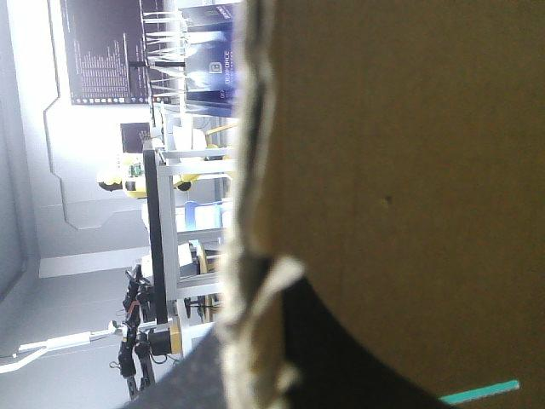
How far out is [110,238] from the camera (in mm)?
3889

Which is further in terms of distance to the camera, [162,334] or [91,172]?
[91,172]

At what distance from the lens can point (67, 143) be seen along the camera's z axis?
140.46 inches

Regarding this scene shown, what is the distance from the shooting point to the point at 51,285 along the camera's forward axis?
3758 millimetres

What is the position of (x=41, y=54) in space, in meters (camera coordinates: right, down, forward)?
(-1.785, -1.017, 3.337)

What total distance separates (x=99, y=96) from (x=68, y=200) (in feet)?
3.199

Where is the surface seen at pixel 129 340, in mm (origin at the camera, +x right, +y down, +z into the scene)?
(-550, 620, 1677)

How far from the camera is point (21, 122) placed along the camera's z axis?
3473 mm

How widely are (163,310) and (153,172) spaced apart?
54.2 cm

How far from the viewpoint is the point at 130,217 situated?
12.650 ft

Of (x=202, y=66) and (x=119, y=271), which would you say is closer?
(x=202, y=66)

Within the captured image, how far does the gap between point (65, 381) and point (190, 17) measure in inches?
97.85

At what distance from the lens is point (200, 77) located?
2.263 meters

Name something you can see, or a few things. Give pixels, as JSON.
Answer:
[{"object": "box", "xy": [408, 169]}]

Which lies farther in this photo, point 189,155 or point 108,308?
point 108,308

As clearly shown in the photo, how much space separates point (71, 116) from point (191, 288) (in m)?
2.475

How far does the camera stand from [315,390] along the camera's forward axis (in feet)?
0.202

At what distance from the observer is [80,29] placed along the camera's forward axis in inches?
128.82
